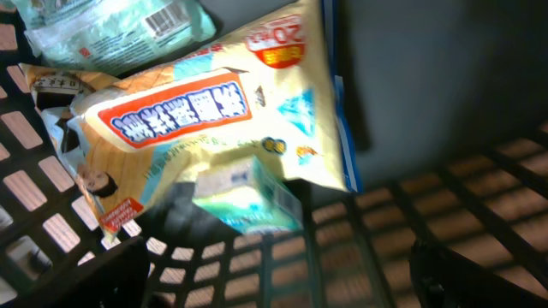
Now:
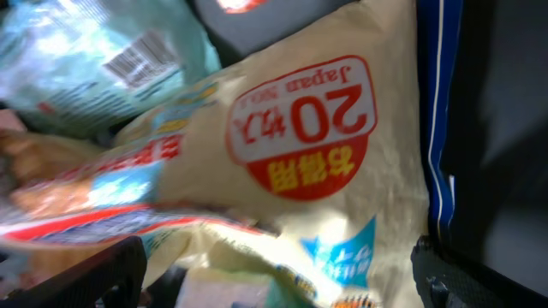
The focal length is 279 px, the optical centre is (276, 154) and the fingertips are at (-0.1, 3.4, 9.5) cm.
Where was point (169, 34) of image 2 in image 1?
[183, 4]
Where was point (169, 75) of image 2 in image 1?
[182, 29]
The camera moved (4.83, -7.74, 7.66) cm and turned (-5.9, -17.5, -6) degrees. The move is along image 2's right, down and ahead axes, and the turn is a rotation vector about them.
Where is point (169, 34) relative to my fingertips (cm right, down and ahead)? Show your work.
In image 1: (183, 4)
Lens distortion: small
With the camera's turn undone = (183, 4) rotated by (5.9, 17.5, 6) degrees = (286, -32)
Parallax in x = 286 - 169 = 117 px
Pixels from centre = 286 - 276 = 10 px
Depth = (focal length × move right - pixels from centre × move ahead) / parallax = (279 × 4.83 - 10 × 7.66) / 117 = (1347.57 - 76.6) / 117 = 1270.97 / 117 = 10.9 cm
Right of the camera = (x - centre x) × depth / focal length = (169 - 276) × 10.9 / 279 = -4.2 cm
Down from the camera = (y - centre y) × depth / focal length = (34 - 154) × 10.9 / 279 = -4.7 cm
Offset = (right, down, depth) - fingertips = (-4.2, -4.7, 10.9) - (-0.1, 3.4, 9.5) = (-4.1, -8.1, 1.4) cm
Would the fingertips close on that exact spot? no
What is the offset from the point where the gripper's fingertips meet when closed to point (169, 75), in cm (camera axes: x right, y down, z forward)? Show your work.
In image 1: (182, 29)
Lens distortion: small
With the camera's turn undone = (182, 29) rotated by (5.9, 17.5, 6) degrees = (283, -5)
Parallax in x = 283 - 169 = 114 px
Pixels from centre = 283 - 276 = 7 px
Depth = (focal length × move right - pixels from centre × move ahead) / parallax = (279 × 4.83 - 7 × 7.66) / 114 = (1347.57 - 53.62) / 114 = 1293.95 / 114 = 11.4 cm
Right of the camera = (x - centre x) × depth / focal length = (169 - 276) × 11.4 / 279 = -4.4 cm
Down from the camera = (y - centre y) × depth / focal length = (75 - 154) × 11.4 / 279 = -3.2 cm
Offset = (right, down, depth) - fingertips = (-4.4, -3.2, 11.4) - (-0.1, 3.4, 9.5) = (-4.3, -6.6, 1.9) cm
Would the fingertips close on that exact spot? no
